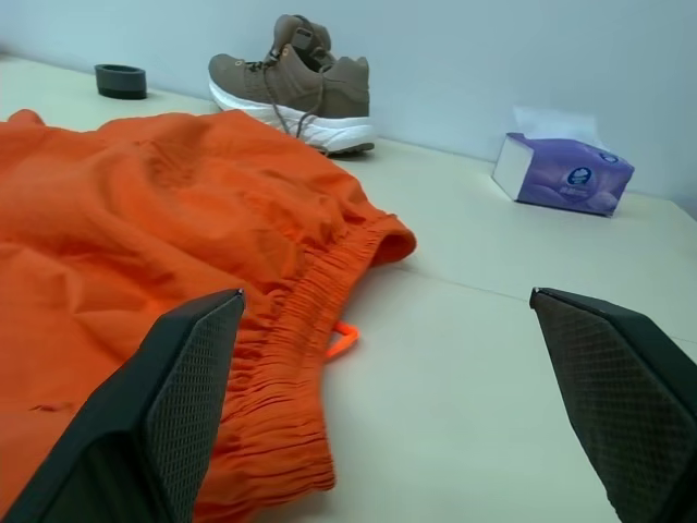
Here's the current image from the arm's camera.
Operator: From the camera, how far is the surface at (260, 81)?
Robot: 0.507 metres
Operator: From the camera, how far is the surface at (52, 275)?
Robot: 0.185 metres
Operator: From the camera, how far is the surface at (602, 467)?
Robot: 0.076 metres
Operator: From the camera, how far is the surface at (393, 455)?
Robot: 0.172 metres
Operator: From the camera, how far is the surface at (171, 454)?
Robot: 0.064 metres
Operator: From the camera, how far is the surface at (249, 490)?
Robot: 0.129 metres
